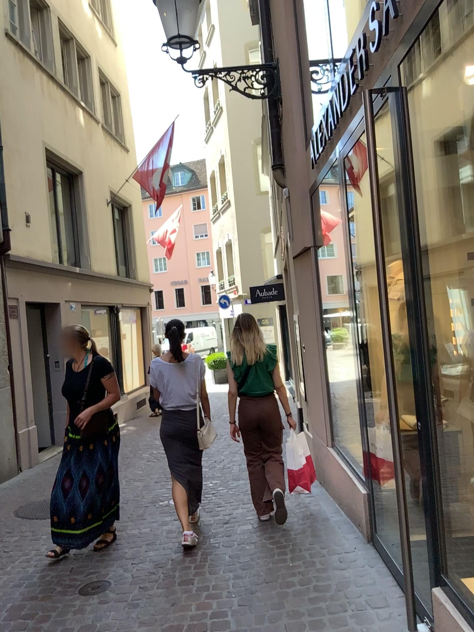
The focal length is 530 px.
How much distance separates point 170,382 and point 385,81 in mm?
2527

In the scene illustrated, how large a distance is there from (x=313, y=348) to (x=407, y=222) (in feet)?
8.27

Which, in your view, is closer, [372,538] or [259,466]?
[372,538]

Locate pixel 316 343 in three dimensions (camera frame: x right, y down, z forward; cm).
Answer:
(68, 25, 459)

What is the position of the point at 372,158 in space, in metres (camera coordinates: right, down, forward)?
(0.60, -0.69, 2.35)

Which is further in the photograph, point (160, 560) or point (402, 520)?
point (160, 560)

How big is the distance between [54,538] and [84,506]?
12.3 inches

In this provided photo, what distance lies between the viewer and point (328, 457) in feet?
14.7

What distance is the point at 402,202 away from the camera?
86.6 inches

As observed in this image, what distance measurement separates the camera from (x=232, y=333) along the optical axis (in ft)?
13.6

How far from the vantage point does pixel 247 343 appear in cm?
406

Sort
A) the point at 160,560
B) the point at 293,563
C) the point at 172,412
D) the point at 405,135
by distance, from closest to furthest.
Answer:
1. the point at 405,135
2. the point at 293,563
3. the point at 160,560
4. the point at 172,412

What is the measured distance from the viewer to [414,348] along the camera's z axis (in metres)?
2.31

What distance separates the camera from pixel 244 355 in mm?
4066

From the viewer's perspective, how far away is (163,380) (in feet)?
13.1

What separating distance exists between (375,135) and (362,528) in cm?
240

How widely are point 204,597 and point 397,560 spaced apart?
1131 millimetres

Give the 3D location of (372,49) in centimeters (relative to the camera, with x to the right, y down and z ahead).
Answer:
(61, -120, 239)

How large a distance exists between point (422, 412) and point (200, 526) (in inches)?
91.8

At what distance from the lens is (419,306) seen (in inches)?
87.2

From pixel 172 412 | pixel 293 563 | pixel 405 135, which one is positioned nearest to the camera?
pixel 405 135

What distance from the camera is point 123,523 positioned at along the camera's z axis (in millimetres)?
4395

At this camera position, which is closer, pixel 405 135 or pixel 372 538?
pixel 405 135
